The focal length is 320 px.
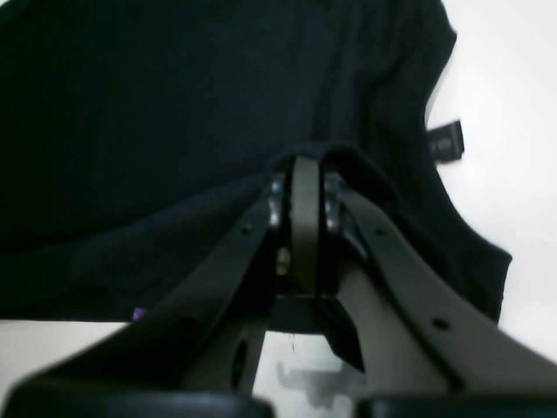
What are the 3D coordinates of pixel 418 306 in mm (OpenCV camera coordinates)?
(27, 19, 59)

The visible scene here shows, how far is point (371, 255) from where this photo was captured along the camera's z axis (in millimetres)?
74

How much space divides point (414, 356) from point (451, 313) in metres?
0.011

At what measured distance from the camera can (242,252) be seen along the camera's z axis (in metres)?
0.081

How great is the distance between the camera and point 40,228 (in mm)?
246

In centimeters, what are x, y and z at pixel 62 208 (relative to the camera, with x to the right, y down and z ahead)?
(-15.1, -0.1, 24.2)

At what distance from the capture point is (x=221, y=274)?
73 mm

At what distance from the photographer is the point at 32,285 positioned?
0.793ft

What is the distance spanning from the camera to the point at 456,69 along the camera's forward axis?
19.2 cm

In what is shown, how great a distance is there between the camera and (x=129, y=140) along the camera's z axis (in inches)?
8.90

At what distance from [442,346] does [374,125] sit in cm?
14.8

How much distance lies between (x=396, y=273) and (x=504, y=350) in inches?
0.94

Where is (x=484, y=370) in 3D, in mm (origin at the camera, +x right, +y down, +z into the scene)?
(31, 25, 45)

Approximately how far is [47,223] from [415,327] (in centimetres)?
26.8

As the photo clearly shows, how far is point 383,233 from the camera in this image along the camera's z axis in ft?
0.268

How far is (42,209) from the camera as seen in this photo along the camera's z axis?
9.70 inches

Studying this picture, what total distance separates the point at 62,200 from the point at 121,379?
23.4 centimetres
